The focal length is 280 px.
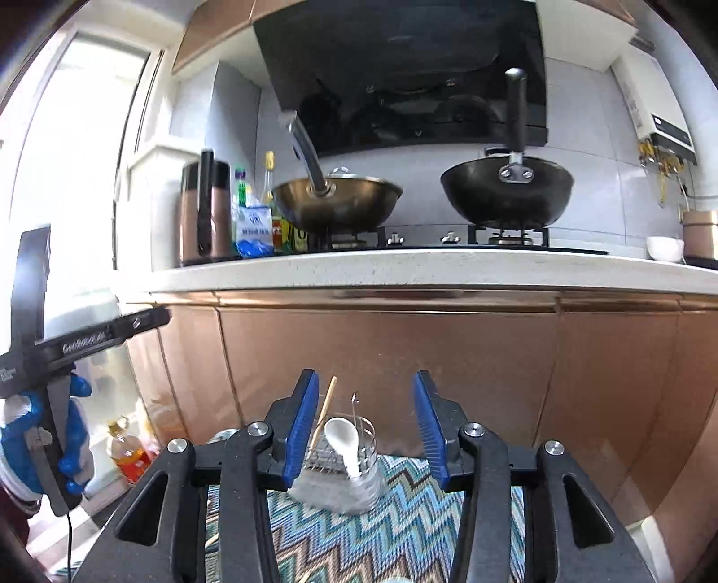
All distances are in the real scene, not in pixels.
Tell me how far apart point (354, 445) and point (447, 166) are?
88.5cm

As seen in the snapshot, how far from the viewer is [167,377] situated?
1.938ft

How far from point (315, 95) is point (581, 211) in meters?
1.00

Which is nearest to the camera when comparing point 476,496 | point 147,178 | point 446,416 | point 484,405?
point 476,496

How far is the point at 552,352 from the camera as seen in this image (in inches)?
12.95

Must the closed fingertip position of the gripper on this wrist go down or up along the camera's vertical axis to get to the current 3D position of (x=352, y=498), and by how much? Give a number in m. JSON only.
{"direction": "down", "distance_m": 0.212}

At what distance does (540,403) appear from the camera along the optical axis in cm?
34.7

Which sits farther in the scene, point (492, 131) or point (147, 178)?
point (492, 131)

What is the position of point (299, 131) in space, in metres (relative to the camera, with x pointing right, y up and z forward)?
(-0.098, 0.258, 0.344)

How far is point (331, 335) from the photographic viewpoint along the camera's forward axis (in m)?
0.41

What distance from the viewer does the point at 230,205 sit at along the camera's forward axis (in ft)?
1.97

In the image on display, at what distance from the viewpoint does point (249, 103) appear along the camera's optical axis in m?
0.89

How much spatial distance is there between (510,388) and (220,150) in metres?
1.11

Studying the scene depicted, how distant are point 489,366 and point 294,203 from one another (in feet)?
1.73

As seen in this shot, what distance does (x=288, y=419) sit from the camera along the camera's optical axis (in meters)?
0.08

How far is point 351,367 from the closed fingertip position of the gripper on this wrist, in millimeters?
296

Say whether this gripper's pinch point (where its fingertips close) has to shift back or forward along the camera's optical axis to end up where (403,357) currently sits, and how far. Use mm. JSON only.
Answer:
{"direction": "forward", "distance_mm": 262}

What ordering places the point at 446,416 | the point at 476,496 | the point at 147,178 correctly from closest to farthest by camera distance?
the point at 476,496 → the point at 446,416 → the point at 147,178

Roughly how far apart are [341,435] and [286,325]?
0.646 feet

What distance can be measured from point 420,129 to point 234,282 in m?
0.76

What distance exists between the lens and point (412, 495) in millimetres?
329

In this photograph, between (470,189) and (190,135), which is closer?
(470,189)

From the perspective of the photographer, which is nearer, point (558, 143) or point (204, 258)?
point (204, 258)

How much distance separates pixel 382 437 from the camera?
0.43m

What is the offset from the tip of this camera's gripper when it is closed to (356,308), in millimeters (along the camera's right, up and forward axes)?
(-13, 33, 265)

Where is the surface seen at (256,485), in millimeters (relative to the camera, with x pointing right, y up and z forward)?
(-26, -43, 53)

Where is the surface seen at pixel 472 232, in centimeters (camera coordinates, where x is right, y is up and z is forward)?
(25.8, 17.7, 61.9)
